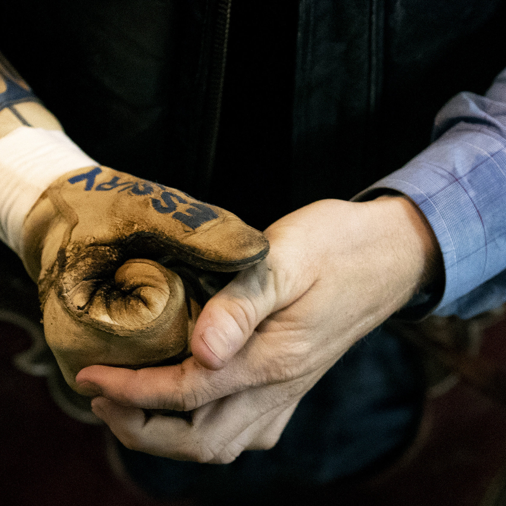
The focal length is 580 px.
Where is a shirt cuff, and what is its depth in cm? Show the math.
Pixel: (470, 204)
Endpoints: (446, 134), (493, 275)
Span in pixels = √((493 − 446)² + (275 − 134)²) = 149 px
Actual span ≈ 7.5 cm
Depth = focal length × actual span / span in pixels = 580 × 7.5 / 149 = 29.2 cm
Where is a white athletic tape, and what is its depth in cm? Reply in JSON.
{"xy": [18, 177], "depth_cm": 28.9}
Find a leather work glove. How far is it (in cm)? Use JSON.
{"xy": [40, 204], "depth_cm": 28.3}
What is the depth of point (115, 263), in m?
0.255
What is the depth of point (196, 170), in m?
0.348
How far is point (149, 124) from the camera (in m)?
0.343
